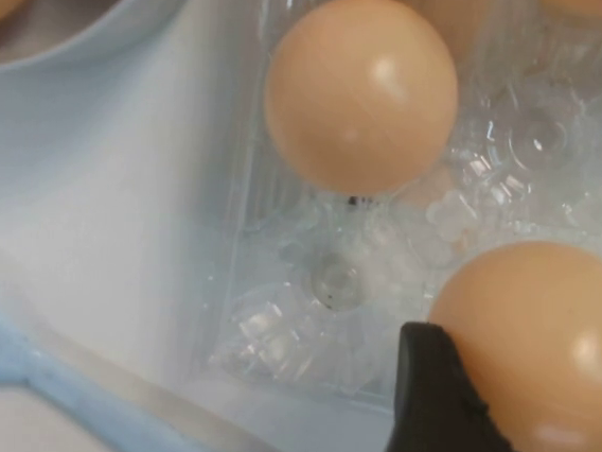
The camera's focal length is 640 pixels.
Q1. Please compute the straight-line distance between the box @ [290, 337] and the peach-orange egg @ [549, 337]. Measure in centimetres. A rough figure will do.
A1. 10

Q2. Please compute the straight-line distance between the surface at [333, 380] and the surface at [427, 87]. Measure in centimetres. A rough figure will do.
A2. 10

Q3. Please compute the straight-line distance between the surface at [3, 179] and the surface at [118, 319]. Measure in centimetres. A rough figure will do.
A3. 6

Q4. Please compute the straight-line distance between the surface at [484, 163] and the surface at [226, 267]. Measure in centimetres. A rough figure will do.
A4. 9

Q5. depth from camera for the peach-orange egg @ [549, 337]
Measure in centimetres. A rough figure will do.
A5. 12

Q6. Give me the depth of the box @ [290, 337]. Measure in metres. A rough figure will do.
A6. 0.20

